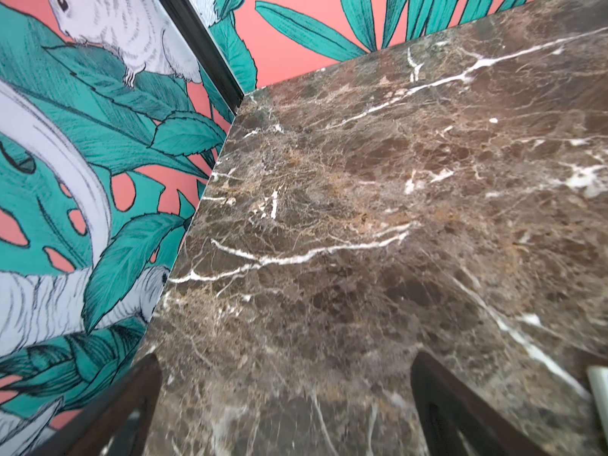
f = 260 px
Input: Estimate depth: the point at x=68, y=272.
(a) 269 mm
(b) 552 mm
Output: a
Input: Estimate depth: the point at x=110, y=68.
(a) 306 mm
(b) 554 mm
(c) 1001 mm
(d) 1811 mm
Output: a
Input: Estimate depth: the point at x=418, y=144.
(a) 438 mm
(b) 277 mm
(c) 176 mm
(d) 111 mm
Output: b
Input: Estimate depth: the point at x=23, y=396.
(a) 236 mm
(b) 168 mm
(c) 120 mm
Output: a
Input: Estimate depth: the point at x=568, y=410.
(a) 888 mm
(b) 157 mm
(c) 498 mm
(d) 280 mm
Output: b
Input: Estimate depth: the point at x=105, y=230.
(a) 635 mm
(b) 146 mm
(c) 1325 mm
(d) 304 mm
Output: d
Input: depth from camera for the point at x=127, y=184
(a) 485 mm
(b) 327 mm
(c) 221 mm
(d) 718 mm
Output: b
